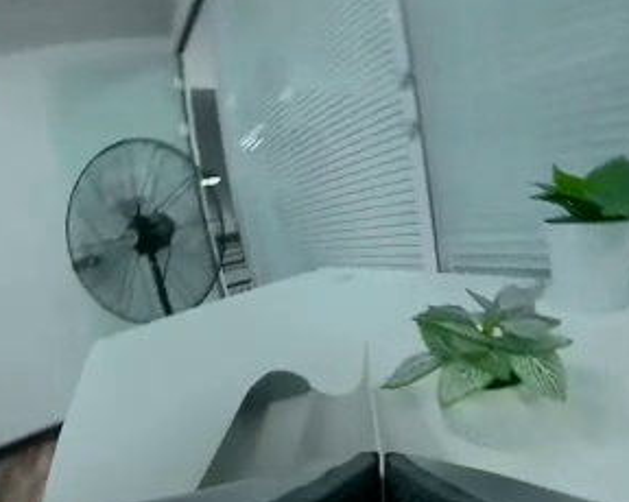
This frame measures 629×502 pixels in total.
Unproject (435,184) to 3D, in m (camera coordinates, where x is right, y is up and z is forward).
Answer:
(0.213, 0.124, 0.563)

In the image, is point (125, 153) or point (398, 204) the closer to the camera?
point (398, 204)

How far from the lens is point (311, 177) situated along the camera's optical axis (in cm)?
93.8

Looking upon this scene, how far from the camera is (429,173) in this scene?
22.50 inches

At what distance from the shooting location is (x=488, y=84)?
435 millimetres

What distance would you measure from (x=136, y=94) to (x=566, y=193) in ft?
8.413

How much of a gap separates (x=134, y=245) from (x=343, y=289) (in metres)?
1.083

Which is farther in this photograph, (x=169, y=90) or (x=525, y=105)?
(x=169, y=90)

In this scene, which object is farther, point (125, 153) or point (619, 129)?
point (125, 153)

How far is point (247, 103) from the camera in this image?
1250 millimetres

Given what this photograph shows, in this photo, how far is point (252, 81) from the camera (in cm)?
119.0

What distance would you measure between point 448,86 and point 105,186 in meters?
1.445

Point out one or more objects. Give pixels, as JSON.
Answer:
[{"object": "glasses case", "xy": [269, 413]}]

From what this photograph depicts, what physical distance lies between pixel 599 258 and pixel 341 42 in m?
0.712

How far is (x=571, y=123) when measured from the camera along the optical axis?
0.340m

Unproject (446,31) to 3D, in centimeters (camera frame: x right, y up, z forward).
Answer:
(20.2, 37.7, 47.9)

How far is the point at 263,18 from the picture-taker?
1.045m

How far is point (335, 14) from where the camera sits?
0.720 meters
